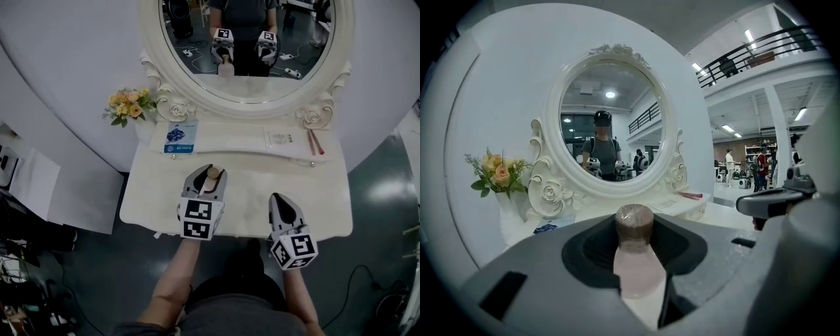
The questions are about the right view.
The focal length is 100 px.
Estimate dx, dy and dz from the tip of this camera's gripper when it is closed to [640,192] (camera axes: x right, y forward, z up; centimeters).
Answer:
(3.0, 25.4, -4.3)

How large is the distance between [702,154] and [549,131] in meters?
0.805

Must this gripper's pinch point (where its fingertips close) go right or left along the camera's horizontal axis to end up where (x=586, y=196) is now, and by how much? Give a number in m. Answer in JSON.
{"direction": "left", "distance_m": 0.148}

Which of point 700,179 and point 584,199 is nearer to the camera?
point 584,199

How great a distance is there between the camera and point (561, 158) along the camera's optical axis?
0.831ft

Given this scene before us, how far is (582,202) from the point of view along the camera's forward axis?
28.9cm

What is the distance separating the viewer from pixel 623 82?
11.146ft

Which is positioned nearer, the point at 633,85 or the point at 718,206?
the point at 718,206

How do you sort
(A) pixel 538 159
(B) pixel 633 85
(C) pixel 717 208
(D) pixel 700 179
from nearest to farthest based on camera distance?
(A) pixel 538 159, (C) pixel 717 208, (D) pixel 700 179, (B) pixel 633 85

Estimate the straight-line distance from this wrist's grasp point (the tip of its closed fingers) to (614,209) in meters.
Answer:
0.249

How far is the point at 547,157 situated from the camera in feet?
0.781

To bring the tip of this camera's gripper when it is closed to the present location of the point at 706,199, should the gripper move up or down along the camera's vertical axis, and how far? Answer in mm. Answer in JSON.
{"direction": "down", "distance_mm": 88}

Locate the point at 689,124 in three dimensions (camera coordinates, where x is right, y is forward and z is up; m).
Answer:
(0.354, 0.515, 0.252)

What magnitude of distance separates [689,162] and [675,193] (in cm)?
20.5

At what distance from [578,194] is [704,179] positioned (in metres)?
0.762

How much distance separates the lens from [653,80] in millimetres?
390

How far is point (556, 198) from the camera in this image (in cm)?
24.4

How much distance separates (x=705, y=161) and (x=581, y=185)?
0.765m

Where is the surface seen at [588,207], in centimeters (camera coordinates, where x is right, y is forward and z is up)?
(-13.9, 29.6, -13.3)

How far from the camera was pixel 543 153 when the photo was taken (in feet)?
0.769

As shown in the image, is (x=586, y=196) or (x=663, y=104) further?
(x=663, y=104)

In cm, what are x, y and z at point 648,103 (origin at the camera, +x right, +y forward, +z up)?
(76.9, 379.7, 274.6)

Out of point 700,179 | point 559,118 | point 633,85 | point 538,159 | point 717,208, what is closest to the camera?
point 538,159

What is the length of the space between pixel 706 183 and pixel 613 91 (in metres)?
4.943

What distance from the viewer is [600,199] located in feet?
1.020

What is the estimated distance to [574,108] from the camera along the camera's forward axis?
3822mm

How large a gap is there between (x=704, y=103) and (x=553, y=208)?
3.905 feet
